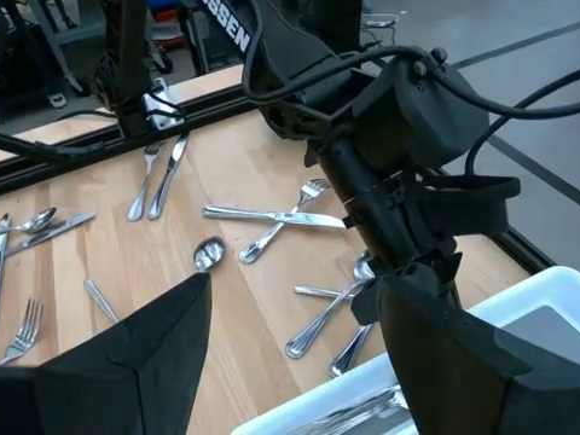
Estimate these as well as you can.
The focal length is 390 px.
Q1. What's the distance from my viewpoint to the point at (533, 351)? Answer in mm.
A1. around 69mm

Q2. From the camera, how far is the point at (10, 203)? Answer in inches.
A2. around 24.1in

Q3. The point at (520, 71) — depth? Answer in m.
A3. around 2.414m

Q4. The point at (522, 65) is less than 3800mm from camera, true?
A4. yes

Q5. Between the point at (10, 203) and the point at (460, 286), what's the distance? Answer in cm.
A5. around 68.7cm

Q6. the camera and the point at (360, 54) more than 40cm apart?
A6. no

